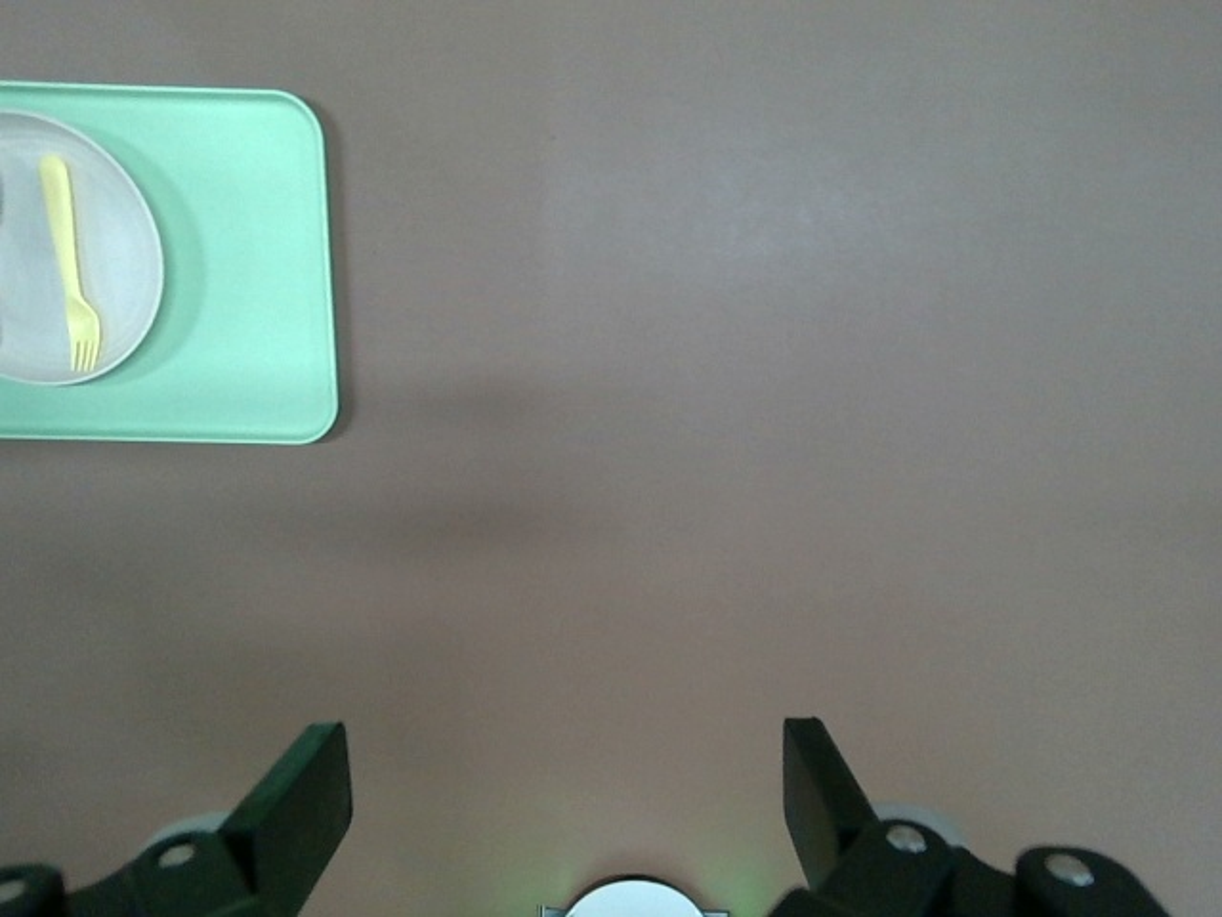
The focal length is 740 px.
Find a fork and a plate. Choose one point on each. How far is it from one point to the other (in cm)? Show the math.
Fork: pixel (69, 258), depth ~ 56.8 cm
Plate: pixel (119, 266), depth ~ 57.1 cm
Offset across the image ~ 3.6 cm
Depth offset = 57.1 - 56.8 = 0.3 cm
Straight-line distance = sqrt(offset across the image**2 + depth offset**2) = sqrt(3.6**2 + 0.3**2) = 3.6 cm
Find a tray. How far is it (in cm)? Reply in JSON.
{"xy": [247, 266], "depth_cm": 57.3}
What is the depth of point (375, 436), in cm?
60.5
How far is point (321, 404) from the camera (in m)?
0.59
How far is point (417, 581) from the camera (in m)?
0.63
